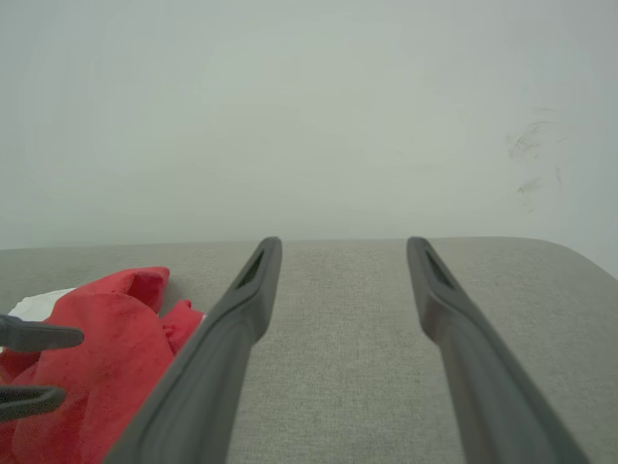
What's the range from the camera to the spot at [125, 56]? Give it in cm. Maybe 58 cm.
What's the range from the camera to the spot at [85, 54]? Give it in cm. Maybe 59 cm.
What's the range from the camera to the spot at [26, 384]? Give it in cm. Maybe 21 cm.
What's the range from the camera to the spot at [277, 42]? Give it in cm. Maybe 54 cm.
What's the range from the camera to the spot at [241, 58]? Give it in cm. Maybe 56 cm.
